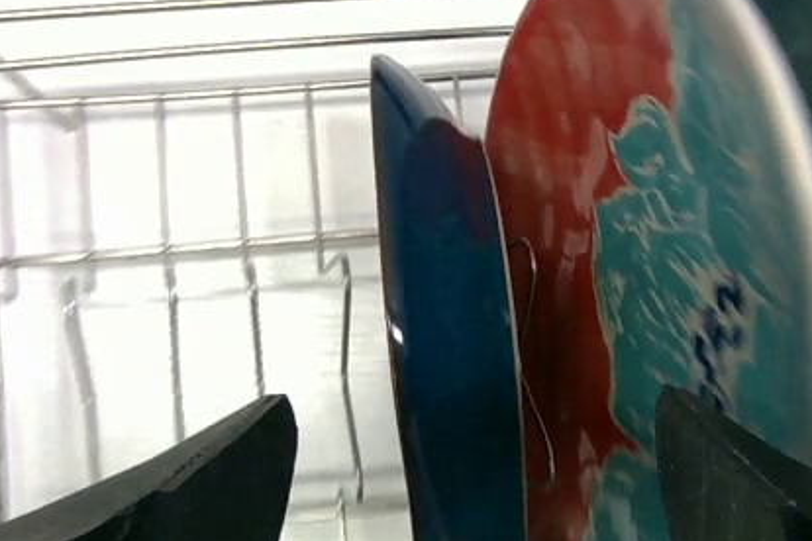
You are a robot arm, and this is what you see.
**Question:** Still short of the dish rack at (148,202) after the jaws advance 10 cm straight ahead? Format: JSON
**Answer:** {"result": true}

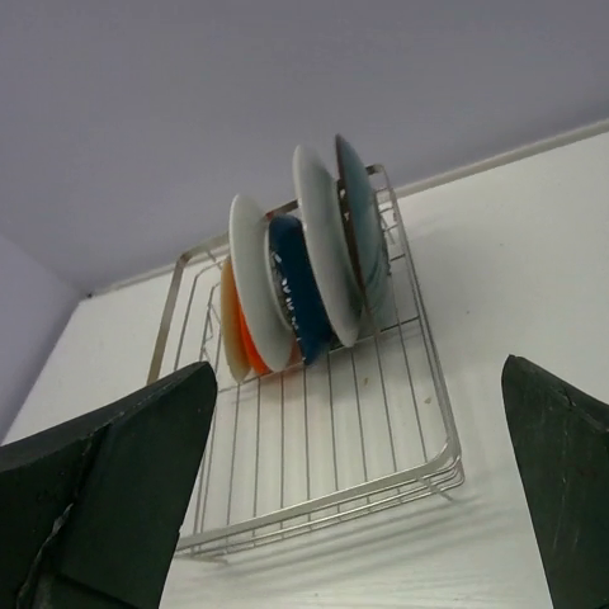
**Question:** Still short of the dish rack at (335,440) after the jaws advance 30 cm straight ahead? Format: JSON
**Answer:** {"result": false}

